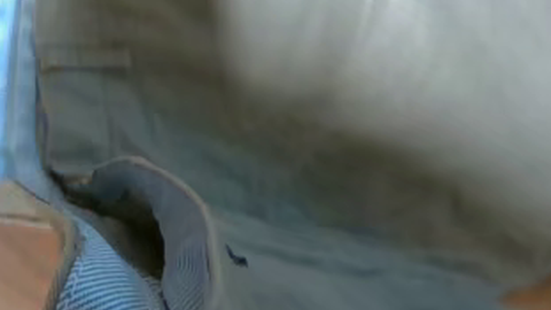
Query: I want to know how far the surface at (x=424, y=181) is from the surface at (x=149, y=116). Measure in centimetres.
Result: 23.2
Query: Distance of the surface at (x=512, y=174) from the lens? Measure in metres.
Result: 0.521
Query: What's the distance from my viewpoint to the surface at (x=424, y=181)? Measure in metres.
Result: 0.461
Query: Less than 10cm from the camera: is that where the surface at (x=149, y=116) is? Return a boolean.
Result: False
